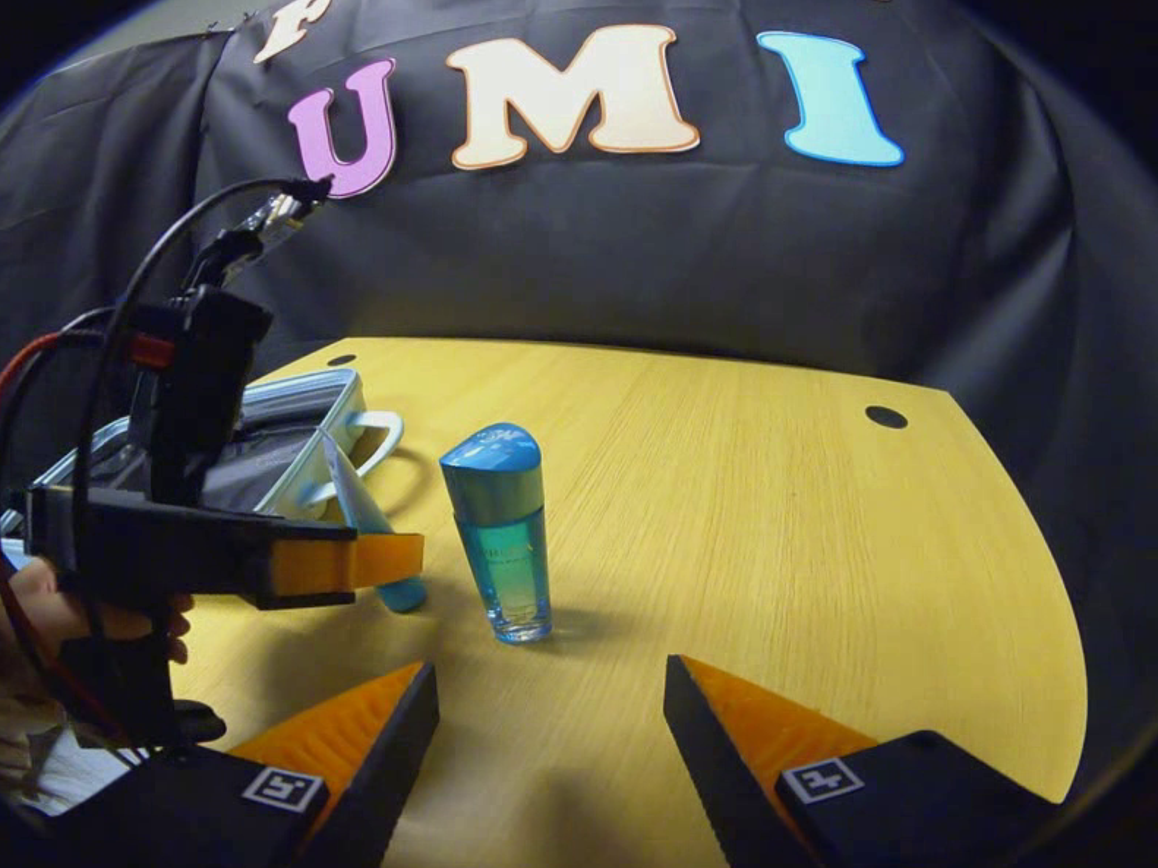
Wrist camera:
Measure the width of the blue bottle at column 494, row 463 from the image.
around 4.0 cm
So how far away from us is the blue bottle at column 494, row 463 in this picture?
around 19.2 cm
